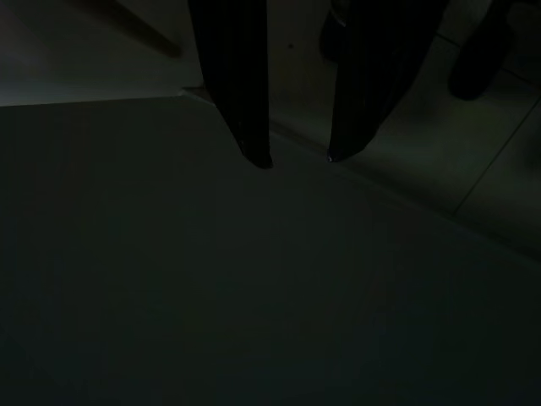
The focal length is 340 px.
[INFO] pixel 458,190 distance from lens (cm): 64.1
